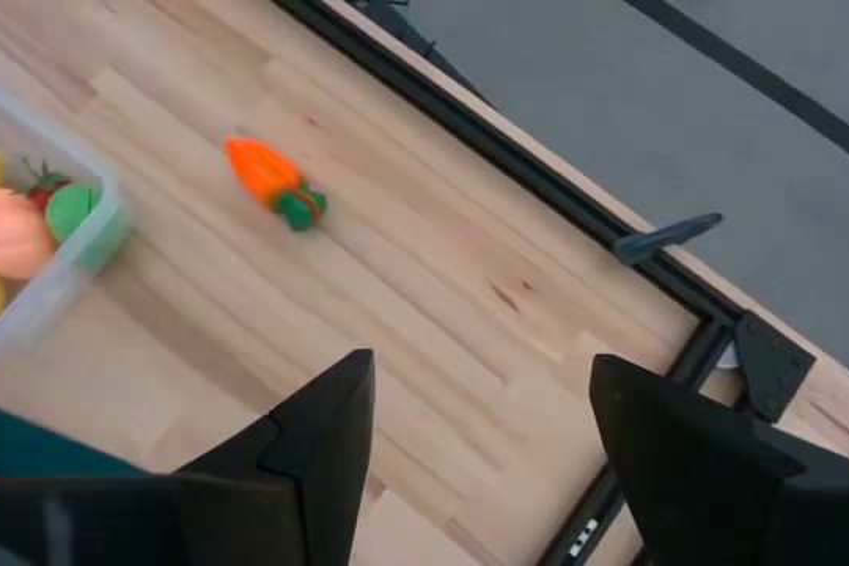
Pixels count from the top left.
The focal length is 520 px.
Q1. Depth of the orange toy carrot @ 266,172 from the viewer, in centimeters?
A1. 38.3 cm

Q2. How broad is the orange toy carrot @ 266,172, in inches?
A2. 1.4 in

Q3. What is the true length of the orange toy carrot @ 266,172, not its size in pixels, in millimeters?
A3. 93 mm

